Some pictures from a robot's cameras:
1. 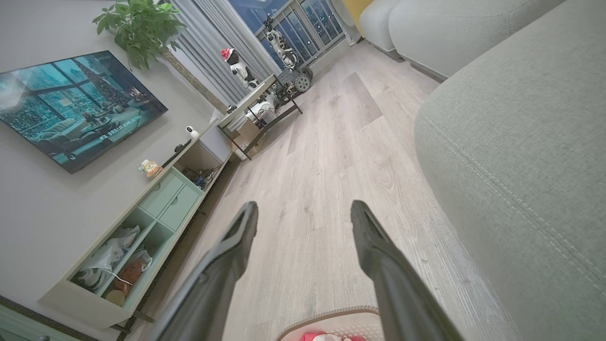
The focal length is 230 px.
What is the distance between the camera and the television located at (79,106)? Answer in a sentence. As far as I can tell, the television located at (79,106) is 1.75 m from the camera.
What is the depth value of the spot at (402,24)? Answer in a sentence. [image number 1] The depth of the spot at (402,24) is 1.11 m.
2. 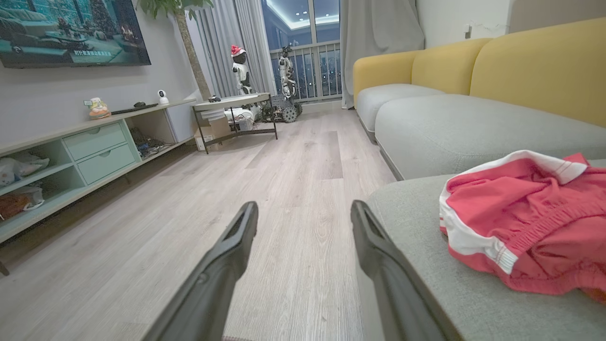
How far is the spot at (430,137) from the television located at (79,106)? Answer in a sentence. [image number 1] The direct distance between the spot at (430,137) and the television located at (79,106) works out to 2.37 m.
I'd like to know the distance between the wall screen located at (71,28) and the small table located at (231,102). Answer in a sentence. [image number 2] The real-world distance between the wall screen located at (71,28) and the small table located at (231,102) is approximately 1.17 m.
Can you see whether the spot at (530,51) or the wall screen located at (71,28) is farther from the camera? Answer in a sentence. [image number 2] Ranking the spot at (530,51) and the wall screen located at (71,28) by depth, the farther comes out as the wall screen located at (71,28).
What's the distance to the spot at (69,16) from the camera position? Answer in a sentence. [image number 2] The depth of the spot at (69,16) is 1.55 m.
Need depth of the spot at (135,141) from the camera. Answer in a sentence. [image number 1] The z-distance from the camera to the spot at (135,141) is 2.04 m.
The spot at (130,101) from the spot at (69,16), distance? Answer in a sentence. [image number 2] The spot at (130,101) and the spot at (69,16) are 0.69 m apart.
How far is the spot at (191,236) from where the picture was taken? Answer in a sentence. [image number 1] The spot at (191,236) is at a depth of 1.89 m.
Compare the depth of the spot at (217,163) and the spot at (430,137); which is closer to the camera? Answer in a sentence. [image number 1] Out of the spot at (217,163) and the spot at (430,137), closest to the camera is the spot at (430,137).
